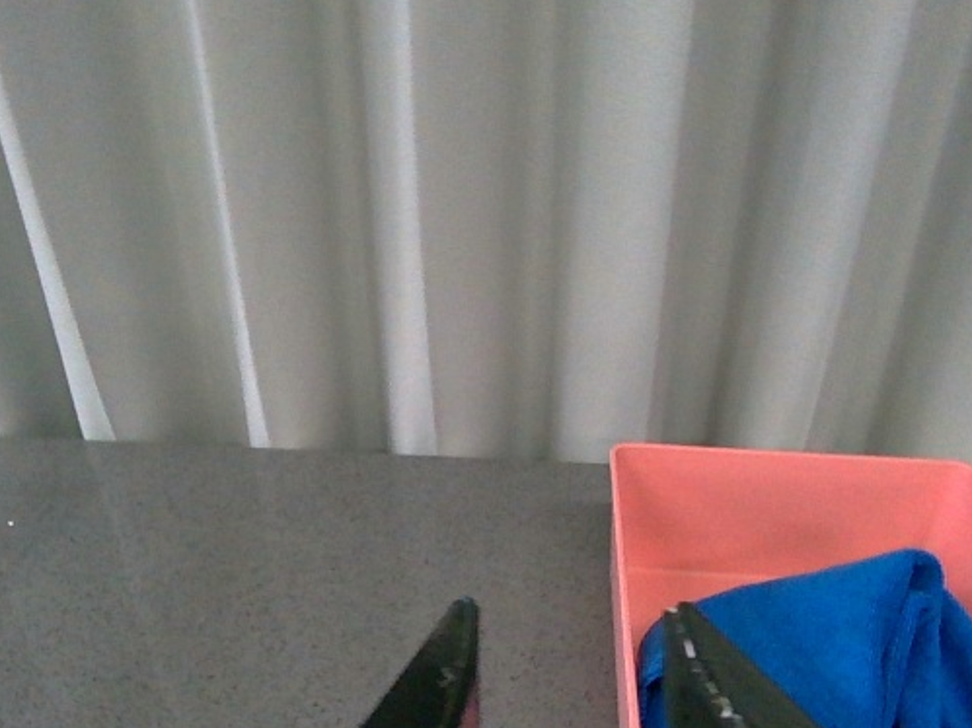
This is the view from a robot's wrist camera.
Q1. need to line the fingers up with the blue towel at x=881, y=695, which way, left or right? Format: JSON
A1. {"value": "right"}

Q2. Please tell me how far I should go up or down in the gripper's frame to center on the blue towel at x=881, y=695. Answer in meters. Format: JSON Positive means down.
A2. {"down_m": 0.221}

Q3. I need the approach-axis distance from the fingertips to the blue towel at x=881, y=695. Answer in meters. Format: JSON
A3. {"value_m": 0.189}

